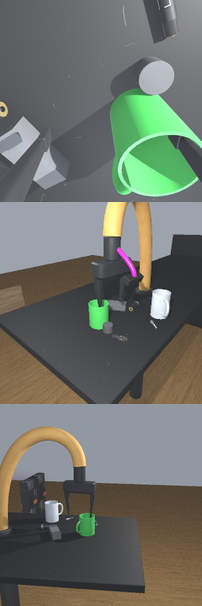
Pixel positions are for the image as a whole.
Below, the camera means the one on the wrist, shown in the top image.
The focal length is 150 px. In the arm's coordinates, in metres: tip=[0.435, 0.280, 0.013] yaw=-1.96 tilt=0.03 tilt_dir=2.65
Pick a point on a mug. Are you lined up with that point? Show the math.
Mug: pixel (153, 155)
Where the gripper would land: (105, 98)
Gap right in the picture ~ 0.053 m
Gap up in the picture ~ -0.053 m
Picture right, in the arm's axes = (cos(yaw), sin(yaw)) = (cos(-1.96), sin(-1.96)) = (-0.379, -0.925)
Picture up, in the arm's axes = (-sin(yaw), cos(yaw)) = (0.925, -0.379)
Move = gap right * picture right + gap up * picture up = 0.053 * (-0.379, -0.925) + (-0.053) * (0.925, -0.379) = (-0.069, -0.029) m
New position = tip + move = (0.435, 0.280) + (-0.069, -0.029) = (0.366, 0.251) m
Distance to move = sqrt((-0.069)**2 + (-0.029)**2) = 0.075 m
Lined up (within 0.02 m)? 0.075 >= 0.02, so no
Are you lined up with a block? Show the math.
Block: pixel (20, 143)
Where the gripper would land: (105, 98)
Gap right in the picture ~ -0.105 m
Gap up in the picture ~ -0.043 m
Picture right, in the arm's axes = (cos(yaw), sin(yaw)) = (cos(-1.96), sin(-1.96)) = (-0.379, -0.925)
Picture up, in the arm's axes = (-sin(yaw), cos(yaw)) = (0.925, -0.379)
Move = gap right * picture right + gap up * picture up = -0.105 * (-0.379, -0.925) + (-0.043) * (0.925, -0.379) = (0.000, 0.113) m
New position = tip + move = (0.435, 0.280) + (0.000, 0.113) = (0.435, 0.393) m
Distance to move = sqrt(0.000**2 + 0.113**2) = 0.113 m
Lined up (within 0.02 m)? 0.113 >= 0.02, so no
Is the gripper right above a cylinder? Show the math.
Cylinder: pixel (153, 75)
Where the gripper would land: (105, 98)
Gap right in the picture ~ 0.046 m
Gap up in the picture ~ 0.037 m
Picture right, in the arm's axes = (cos(yaw), sin(yaw)) = (cos(-1.96), sin(-1.96)) = (-0.379, -0.925)
Picture up, in the arm's axes = (-sin(yaw), cos(yaw)) = (0.925, -0.379)
Move = gap right * picture right + gap up * picture up = 0.046 * (-0.379, -0.925) + 0.037 * (0.925, -0.379) = (0.017, -0.057) m
New position = tip + move = (0.435, 0.280) + (0.017, -0.057) = (0.452, 0.223) m
Distance to move = sqrt(0.017**2 + (-0.057)**2) = 0.059 m
Lined up (within 0.02 m)? 0.059 >= 0.02, so no
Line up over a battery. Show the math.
Battery: pixel (169, 17)
Where the gripper would land: (105, 98)
Gap right in the picture ~ 0.059 m
Gap up in the picture ~ 0.089 m
Picture right, in the arm's axes = (cos(yaw), sin(yaw)) = (cos(-1.96), sin(-1.96)) = (-0.379, -0.925)
Picture up, in the arm's axes = (-sin(yaw), cos(yaw)) = (0.925, -0.379)
Move = gap right * picture right + gap up * picture up = 0.059 * (-0.379, -0.925) + 0.089 * (0.925, -0.379) = (0.060, -0.088) m
New position = tip + move = (0.435, 0.280) + (0.060, -0.088) = (0.495, 0.192) m
Distance to move = sqrt(0.060**2 + (-0.088)**2) = 0.107 m
Lined up before the move (within 0.02 m)? 0.107 >= 0.02, so no
